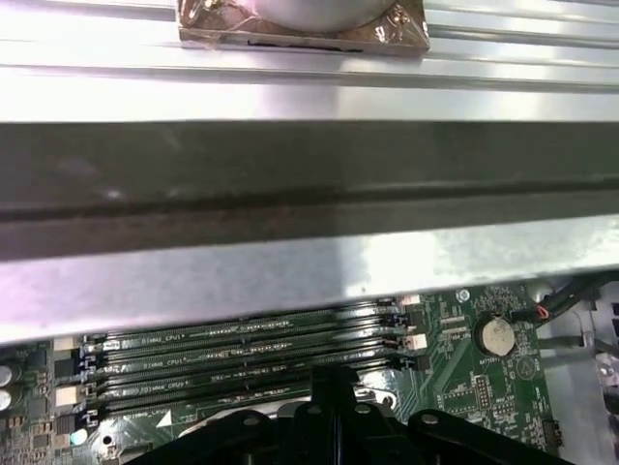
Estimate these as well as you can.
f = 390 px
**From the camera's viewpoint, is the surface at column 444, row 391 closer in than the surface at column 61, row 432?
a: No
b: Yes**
a

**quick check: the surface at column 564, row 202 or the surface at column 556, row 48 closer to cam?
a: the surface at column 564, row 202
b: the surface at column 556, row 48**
a

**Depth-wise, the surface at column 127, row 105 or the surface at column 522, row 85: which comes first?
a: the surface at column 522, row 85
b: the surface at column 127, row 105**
b

